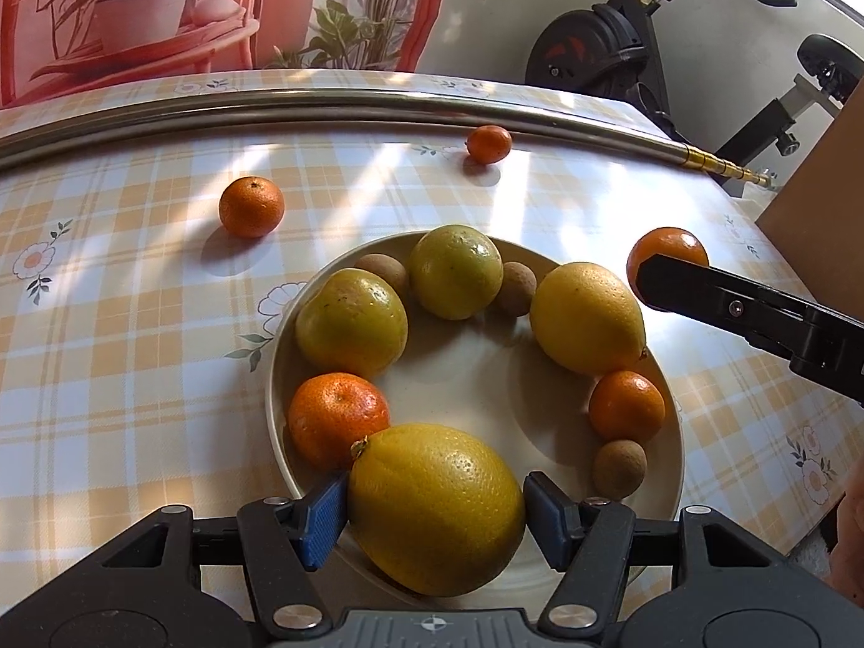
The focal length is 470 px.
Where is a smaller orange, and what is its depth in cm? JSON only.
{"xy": [625, 401], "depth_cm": 20.8}
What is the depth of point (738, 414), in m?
0.274
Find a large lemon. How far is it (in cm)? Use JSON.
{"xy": [435, 511], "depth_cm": 12.1}
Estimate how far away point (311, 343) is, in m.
0.179
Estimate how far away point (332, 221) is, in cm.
27.2
